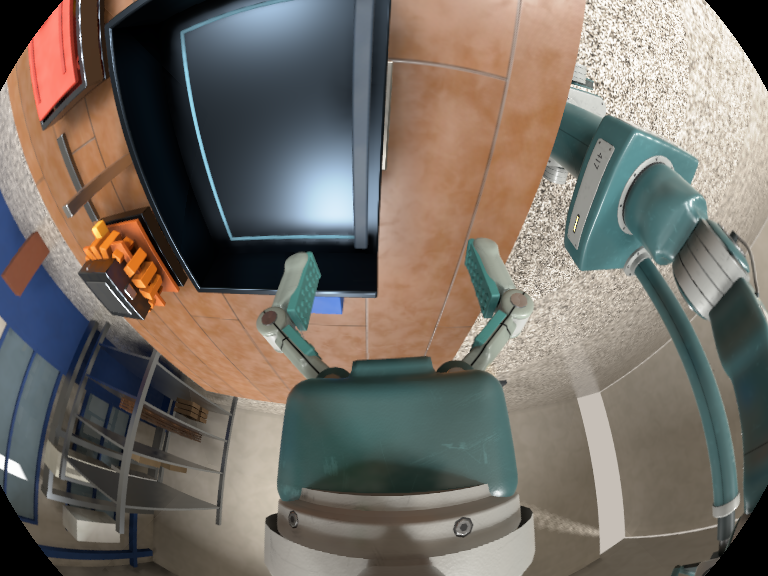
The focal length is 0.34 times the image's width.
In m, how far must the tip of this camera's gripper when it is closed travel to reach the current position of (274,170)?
0.120

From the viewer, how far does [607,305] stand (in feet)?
6.347

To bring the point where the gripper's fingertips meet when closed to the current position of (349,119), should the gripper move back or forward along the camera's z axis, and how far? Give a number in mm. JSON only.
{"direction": "forward", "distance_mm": 24}

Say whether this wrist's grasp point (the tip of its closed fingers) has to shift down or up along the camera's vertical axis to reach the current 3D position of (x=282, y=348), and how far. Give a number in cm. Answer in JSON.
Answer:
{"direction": "down", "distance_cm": 3.7}

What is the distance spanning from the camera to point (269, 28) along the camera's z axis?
89 millimetres

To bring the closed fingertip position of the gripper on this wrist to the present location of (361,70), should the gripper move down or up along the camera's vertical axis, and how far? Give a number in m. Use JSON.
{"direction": "up", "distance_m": 0.109}

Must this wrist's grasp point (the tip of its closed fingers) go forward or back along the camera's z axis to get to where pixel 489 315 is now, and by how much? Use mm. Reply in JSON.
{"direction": "back", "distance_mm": 22}

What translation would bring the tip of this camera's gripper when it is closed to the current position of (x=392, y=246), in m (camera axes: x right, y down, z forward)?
(0.009, -0.043, 0.240)

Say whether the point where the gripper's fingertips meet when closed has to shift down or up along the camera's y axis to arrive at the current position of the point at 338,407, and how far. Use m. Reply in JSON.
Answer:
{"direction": "down", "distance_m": 0.043}

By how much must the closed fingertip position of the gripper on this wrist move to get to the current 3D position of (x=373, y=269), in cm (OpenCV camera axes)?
(-1.2, 0.0, 9.9)

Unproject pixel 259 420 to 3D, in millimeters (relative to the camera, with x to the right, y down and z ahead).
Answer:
(-2603, 2771, 4520)

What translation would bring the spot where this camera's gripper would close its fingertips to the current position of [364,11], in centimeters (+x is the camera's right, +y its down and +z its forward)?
(-1.4, -13.4, -3.6)

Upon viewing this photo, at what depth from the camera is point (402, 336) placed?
0.543 meters

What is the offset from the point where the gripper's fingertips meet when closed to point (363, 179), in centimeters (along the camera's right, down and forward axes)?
(-1.7, -6.0, 4.9)

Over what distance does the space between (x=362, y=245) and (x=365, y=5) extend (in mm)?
178

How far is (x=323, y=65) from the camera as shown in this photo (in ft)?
0.372

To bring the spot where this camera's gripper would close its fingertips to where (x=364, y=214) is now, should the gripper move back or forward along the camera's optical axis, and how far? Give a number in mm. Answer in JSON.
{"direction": "forward", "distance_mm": 71}

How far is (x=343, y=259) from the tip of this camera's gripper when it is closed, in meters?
0.113
